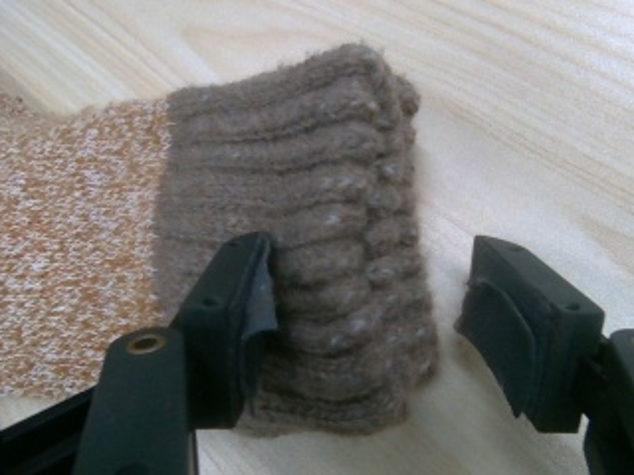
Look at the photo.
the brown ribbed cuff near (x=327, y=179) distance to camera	9.1cm
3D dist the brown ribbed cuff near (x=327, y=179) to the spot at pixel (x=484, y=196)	5.7cm
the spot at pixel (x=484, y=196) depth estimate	12.3cm
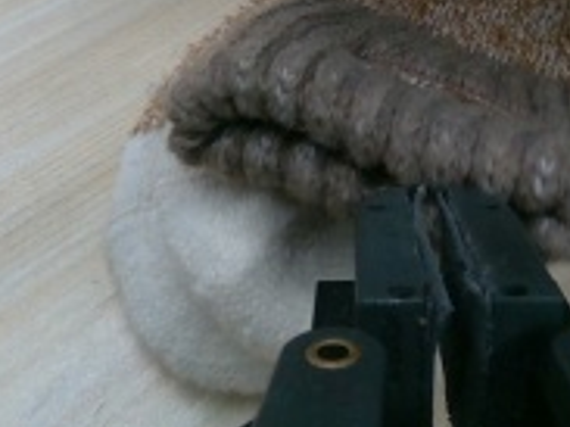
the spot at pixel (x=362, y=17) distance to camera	13.3cm
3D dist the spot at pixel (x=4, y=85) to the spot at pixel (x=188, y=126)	9.5cm
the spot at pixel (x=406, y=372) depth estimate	7.2cm
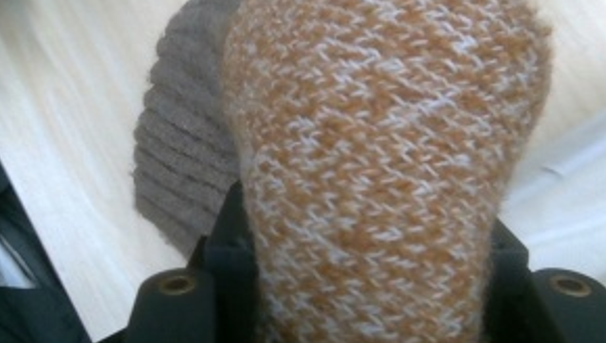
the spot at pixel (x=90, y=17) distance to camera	37.4cm
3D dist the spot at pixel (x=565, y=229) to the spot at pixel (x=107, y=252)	35.2cm
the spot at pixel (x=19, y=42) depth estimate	37.3cm
